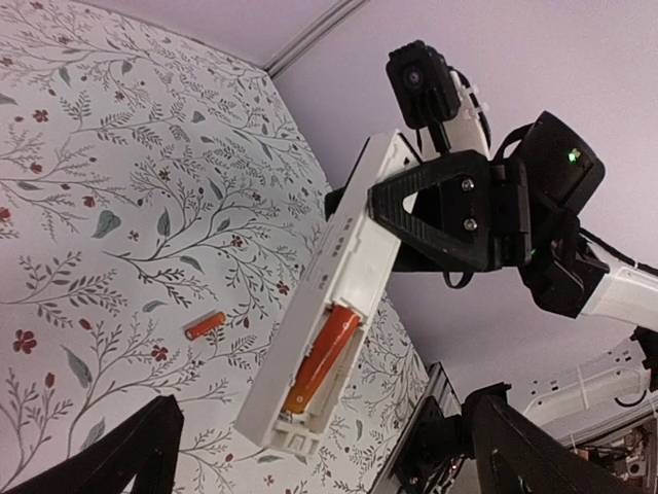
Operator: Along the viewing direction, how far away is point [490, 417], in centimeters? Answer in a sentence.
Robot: In this image, the depth of point [490, 417] is roughly 8.4 centimeters.
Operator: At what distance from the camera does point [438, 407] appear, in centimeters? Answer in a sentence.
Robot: The depth of point [438, 407] is 54.3 centimeters.
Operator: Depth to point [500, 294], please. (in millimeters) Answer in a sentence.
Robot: Looking through the camera, point [500, 294] is about 592 millimeters away.
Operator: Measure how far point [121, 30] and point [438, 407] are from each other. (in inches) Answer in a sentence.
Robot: The 3D distance between point [121, 30] and point [438, 407] comes to 30.3 inches.
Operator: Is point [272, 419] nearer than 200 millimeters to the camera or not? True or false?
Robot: True.
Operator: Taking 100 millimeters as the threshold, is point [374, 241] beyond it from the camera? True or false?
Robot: True.
